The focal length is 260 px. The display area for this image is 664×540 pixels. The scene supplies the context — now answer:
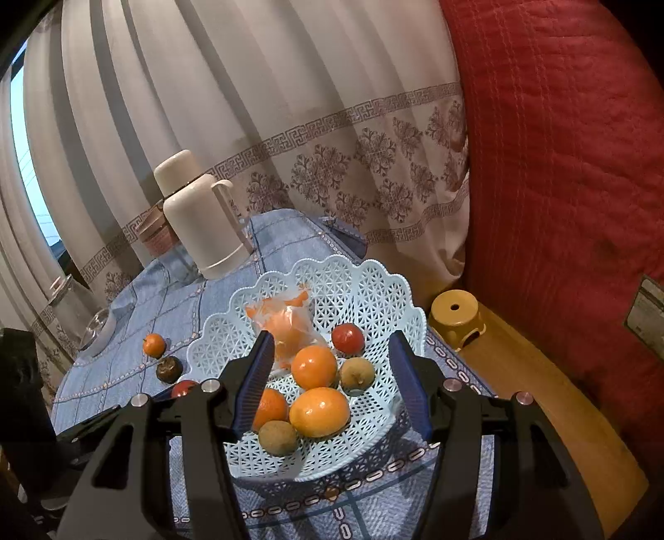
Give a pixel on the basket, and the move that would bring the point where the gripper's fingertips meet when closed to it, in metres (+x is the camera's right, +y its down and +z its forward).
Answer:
[374,278], offset (0.041, -0.030, 0.103)

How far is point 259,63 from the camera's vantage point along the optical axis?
0.469 metres

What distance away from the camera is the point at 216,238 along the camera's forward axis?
1.430 feet

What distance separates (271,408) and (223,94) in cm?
72.0

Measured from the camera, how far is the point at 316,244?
0.428 meters

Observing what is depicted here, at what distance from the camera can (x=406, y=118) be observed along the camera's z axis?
66.3 cm

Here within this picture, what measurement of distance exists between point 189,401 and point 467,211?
1.045 metres

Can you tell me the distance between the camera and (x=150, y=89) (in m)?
0.404

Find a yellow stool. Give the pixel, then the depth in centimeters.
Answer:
[457, 318], 88.6 centimeters

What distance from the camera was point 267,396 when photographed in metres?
0.178

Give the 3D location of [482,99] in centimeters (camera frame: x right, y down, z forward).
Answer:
(53.8, -60.5, 62.0)

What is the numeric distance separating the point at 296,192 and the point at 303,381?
1.863 ft

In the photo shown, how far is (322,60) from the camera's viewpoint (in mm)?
515

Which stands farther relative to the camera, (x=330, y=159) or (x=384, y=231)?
(x=384, y=231)

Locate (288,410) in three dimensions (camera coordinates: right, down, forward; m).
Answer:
(-0.032, 0.110, 0.181)

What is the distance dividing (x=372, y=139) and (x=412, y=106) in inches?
7.94

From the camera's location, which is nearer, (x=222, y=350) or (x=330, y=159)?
(x=222, y=350)

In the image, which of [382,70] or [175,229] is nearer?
[175,229]

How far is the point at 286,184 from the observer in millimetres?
667
